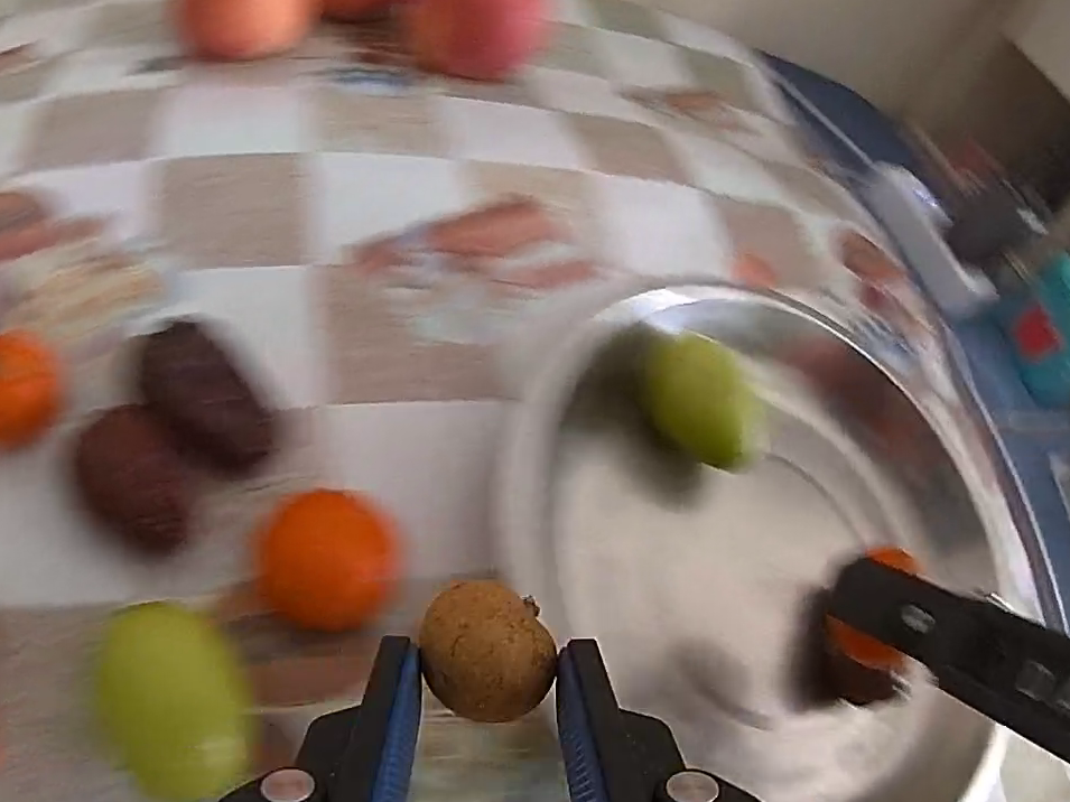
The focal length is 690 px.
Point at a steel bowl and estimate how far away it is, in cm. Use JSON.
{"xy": [695, 574], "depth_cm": 23.5}
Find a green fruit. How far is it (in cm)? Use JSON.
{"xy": [173, 695], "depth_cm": 14.3}
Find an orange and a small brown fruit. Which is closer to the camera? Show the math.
Orange: at (328, 553), depth ≈ 17.2 cm
Small brown fruit: at (483, 644), depth ≈ 11.8 cm
Depths: 11.8 < 17.2
Closer: small brown fruit
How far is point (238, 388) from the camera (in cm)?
19.4
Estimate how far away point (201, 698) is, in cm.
14.6
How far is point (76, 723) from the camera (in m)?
0.159
